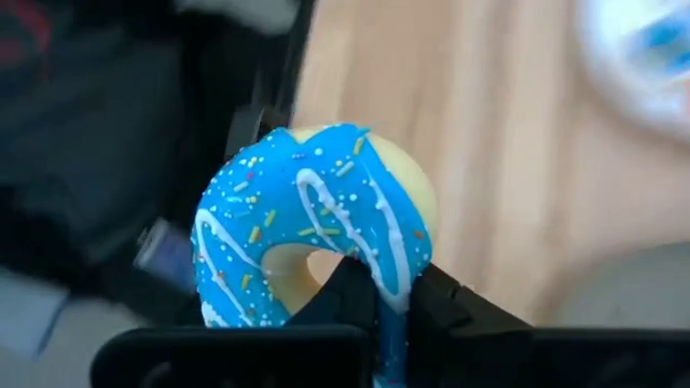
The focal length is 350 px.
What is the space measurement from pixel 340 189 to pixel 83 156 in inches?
20.93

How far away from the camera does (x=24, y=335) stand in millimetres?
500

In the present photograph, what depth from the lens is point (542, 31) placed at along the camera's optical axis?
0.901ft

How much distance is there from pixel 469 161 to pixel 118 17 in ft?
1.714

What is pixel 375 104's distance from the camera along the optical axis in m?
0.303

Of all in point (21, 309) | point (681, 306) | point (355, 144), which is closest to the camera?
point (355, 144)

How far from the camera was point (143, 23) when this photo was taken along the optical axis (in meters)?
0.511

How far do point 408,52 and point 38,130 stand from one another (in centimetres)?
47.4

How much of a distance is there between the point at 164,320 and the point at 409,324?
1.883 feet

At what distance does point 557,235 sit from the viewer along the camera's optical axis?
24.6 cm

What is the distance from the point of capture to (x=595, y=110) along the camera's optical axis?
25.3cm

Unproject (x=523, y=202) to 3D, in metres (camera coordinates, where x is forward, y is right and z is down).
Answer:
(0.256, 0.131, 0.005)

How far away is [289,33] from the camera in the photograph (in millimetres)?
342

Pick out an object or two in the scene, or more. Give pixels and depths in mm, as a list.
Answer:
- blue sprinkled donut (314, 233): 88 mm

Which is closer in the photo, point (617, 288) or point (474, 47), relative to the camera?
point (617, 288)

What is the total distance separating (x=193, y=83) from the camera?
0.540 metres

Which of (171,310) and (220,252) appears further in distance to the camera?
(171,310)

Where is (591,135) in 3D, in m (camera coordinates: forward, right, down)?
(0.251, 0.179, -0.045)
